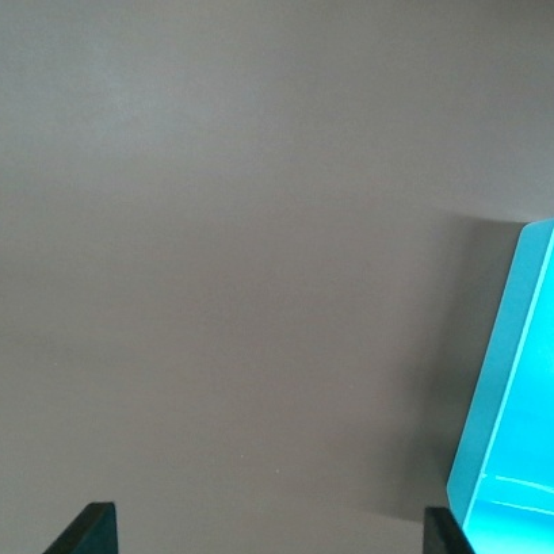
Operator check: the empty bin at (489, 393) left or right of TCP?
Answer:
right
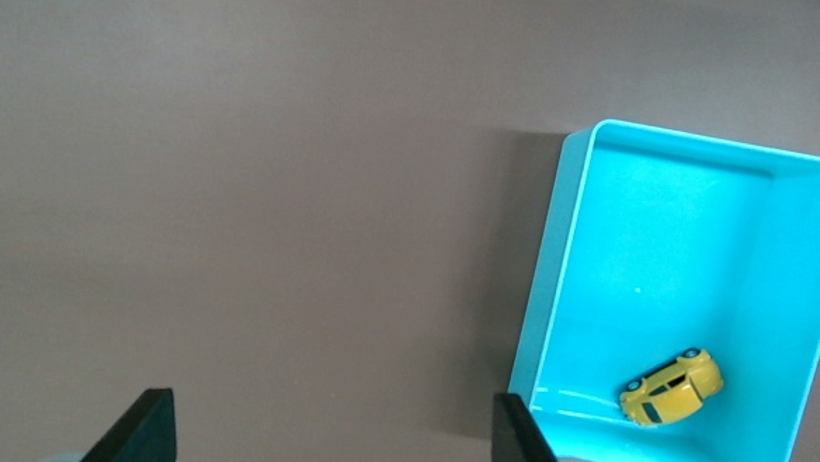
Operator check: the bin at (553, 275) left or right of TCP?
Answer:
right
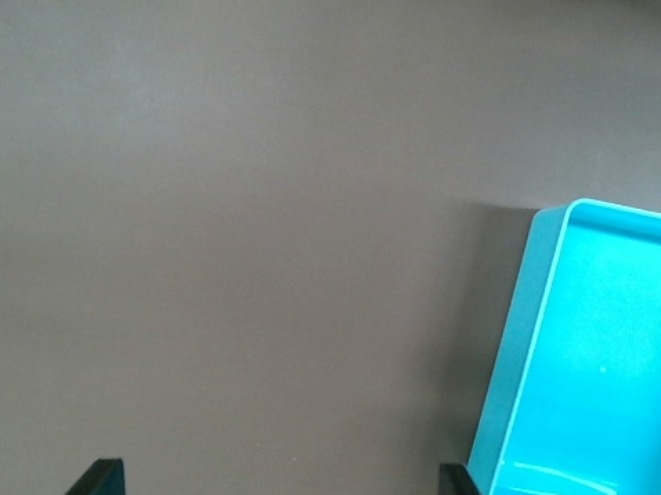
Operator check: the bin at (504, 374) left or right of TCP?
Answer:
right
